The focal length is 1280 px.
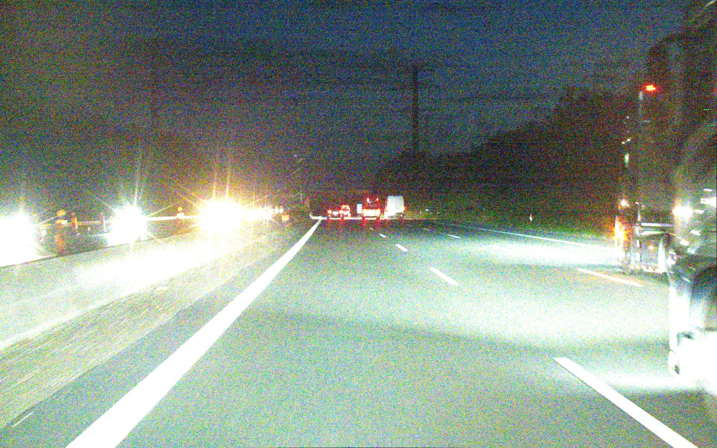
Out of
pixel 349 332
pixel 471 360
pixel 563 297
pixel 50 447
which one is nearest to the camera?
pixel 50 447

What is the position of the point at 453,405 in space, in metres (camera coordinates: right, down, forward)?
(0.73, 1.38, 9.57)

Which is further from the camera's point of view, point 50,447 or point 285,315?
point 285,315

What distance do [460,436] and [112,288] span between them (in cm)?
1181

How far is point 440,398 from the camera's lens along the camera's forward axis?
9.87 metres

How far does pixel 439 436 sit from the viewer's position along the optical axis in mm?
8352

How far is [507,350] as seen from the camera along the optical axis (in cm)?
1324

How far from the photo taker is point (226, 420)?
8897 mm

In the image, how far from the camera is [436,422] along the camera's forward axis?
8.95m

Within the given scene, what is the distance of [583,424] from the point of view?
8.86 metres

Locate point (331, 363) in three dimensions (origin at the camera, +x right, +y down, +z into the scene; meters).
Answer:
(-0.23, 1.36, 12.18)

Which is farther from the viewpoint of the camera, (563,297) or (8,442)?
(563,297)

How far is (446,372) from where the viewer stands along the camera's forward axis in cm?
1151

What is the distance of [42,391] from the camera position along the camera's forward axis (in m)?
10.1

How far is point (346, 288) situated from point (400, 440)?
1421 cm

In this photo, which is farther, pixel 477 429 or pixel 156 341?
pixel 156 341

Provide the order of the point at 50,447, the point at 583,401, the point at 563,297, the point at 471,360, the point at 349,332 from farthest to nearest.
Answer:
the point at 563,297, the point at 349,332, the point at 471,360, the point at 583,401, the point at 50,447

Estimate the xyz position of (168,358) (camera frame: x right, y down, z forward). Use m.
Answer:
(-1.80, 1.33, 12.33)

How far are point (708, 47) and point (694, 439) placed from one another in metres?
2.52

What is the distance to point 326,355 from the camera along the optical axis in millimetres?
12698

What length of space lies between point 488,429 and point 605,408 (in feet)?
4.47

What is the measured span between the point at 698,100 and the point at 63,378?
19.3 ft

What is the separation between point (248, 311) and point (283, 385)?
7.01 m
